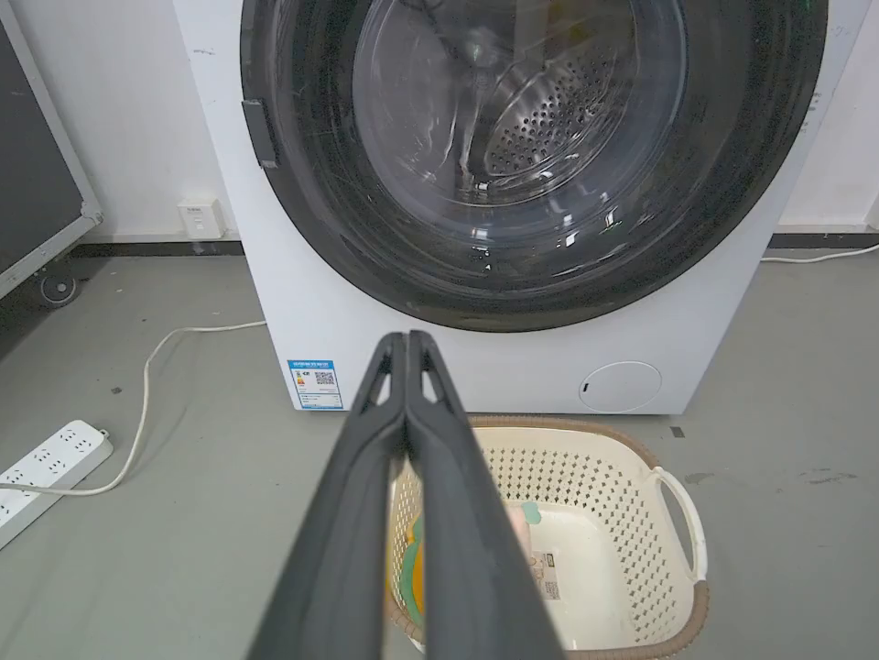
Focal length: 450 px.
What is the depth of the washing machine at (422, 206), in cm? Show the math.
Real span ≈ 59.8 cm
Edges: (227, 206), (784, 206)
Span in pixels = 784 - 227 = 557 px
Distance from the camera = focal length × real span / span in pixels = 450 × 59.8 / 557 = 48.3 cm
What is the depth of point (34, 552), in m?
0.589
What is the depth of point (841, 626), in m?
0.466
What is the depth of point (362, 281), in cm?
50.8
